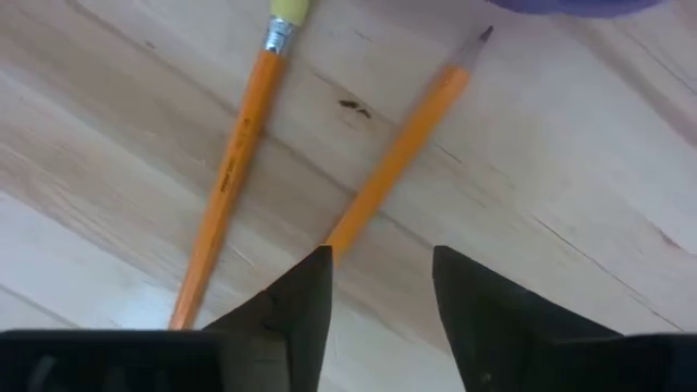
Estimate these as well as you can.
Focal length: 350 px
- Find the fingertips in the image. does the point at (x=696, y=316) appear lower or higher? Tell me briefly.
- In the image, the point at (x=696, y=316) appears lower than the fingertips.
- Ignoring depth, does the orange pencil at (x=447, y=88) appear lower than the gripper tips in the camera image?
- No.
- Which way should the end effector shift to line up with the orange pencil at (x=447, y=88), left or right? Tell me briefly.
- Should be right.
